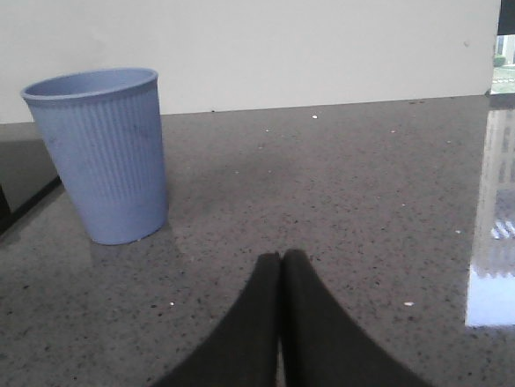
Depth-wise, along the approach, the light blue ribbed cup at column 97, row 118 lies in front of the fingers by 149 millimetres.
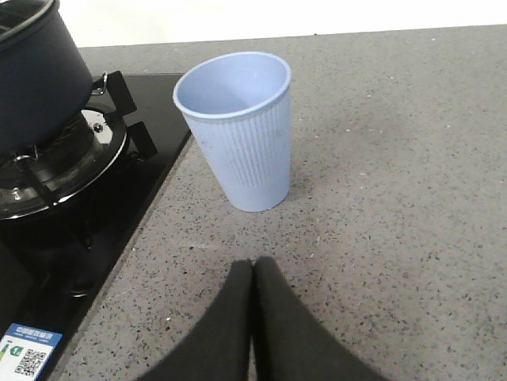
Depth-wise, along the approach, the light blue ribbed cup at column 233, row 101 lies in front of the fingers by 212 millimetres.
